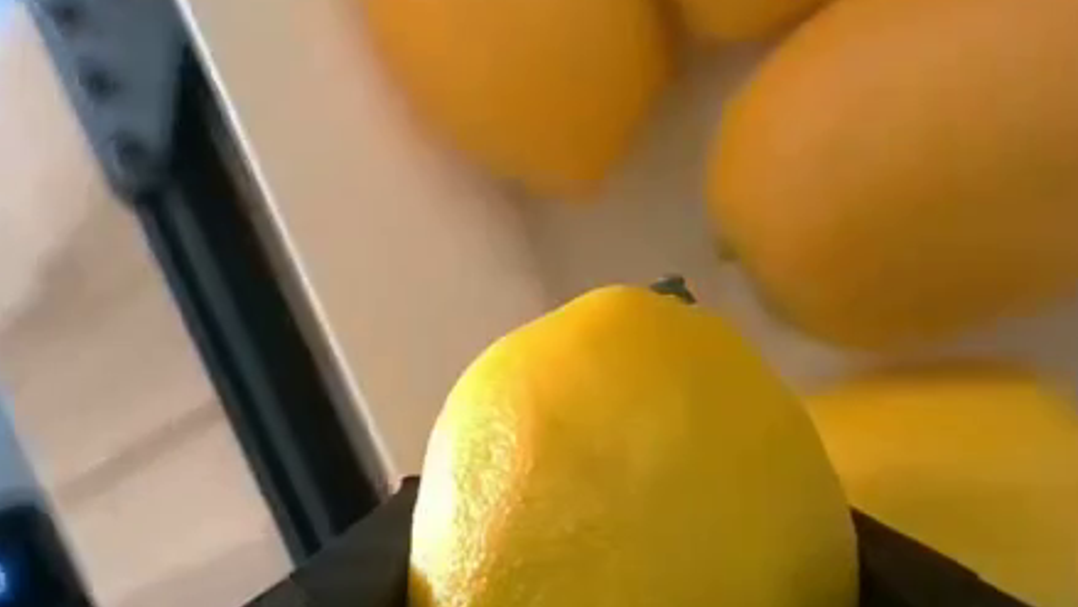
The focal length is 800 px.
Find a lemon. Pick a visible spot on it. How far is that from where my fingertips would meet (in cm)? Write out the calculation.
Where the fingertips would meet: at (606, 513), depth ≈ 11.0 cm
Lemon: at (629, 549), depth ≈ 6.6 cm
Forward = object depth - fingertip depth = 6.6 - 11.0 = -4.4 cm
Right of the fingertips ≈ -0.2 cm
Down from the fingertips ≈ -0.5 cm
Total distance = √(forward² + right² + down²) = √((-4.4)² + (-0.2)² + (-0.5)²) = 4.4 cm
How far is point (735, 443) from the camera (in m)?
0.070
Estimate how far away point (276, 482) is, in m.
0.212
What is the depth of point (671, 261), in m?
0.153
